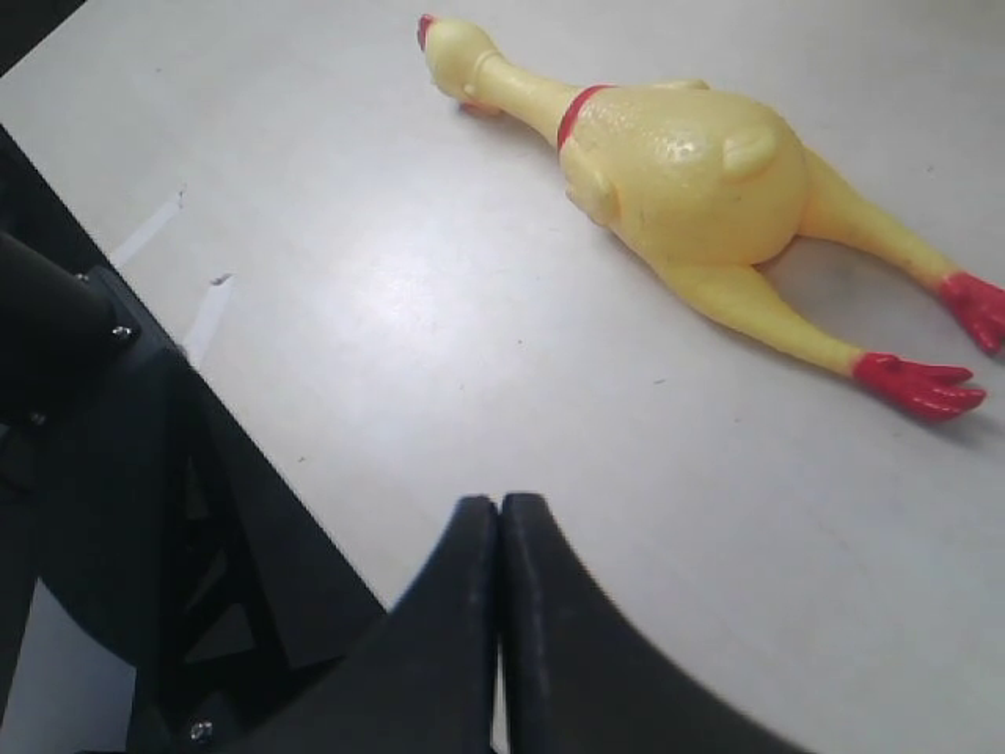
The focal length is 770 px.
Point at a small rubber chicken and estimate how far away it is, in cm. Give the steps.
Location: (699, 176)
Edges: (655, 269), (776, 113)
Span in the image = sqrt((776 - 655)^2 + (269 - 113)^2) = 197 px
Real span ≈ 8.6 cm
Distance = focal length * real span / span in the image = 770 * 8.6 / 197 = 33.6 cm
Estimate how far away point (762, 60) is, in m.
0.442
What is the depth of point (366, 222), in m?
0.500
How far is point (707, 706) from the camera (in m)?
0.065
